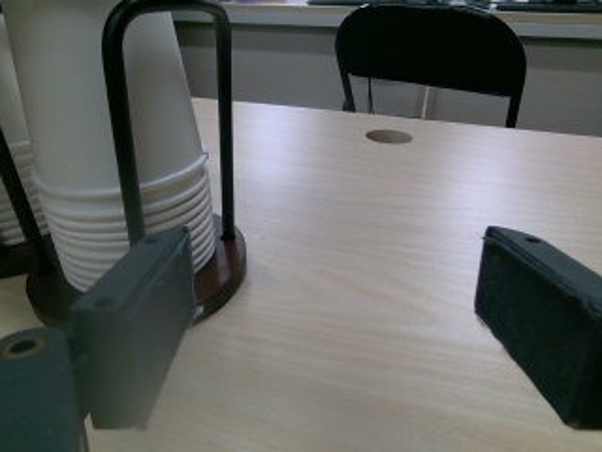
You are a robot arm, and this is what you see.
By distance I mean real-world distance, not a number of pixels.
The distance separating the spot at pixel (x=273, y=311) and the spot at pixel (x=439, y=174) is roughly 0.216 meters.
The depth of the spot at pixel (x=439, y=174) is 0.346 meters.
Of the spot at pixel (x=192, y=338) and the spot at pixel (x=373, y=19), the camera is closer to the spot at pixel (x=192, y=338).
The range from the camera to the spot at pixel (x=480, y=356) is 0.173 meters.
Along the camera's viewing axis, the spot at pixel (x=546, y=21) is 1.224 meters out.
